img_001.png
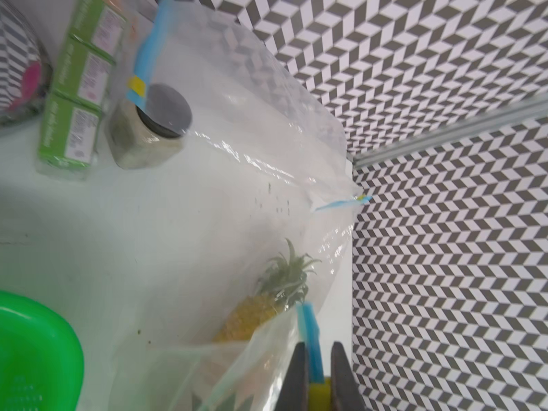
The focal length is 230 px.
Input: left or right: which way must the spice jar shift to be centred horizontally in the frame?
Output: right
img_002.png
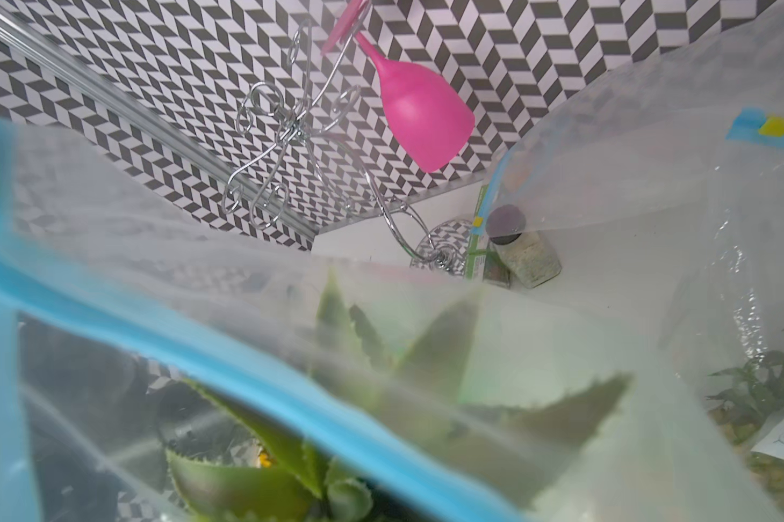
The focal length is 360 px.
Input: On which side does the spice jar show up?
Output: right
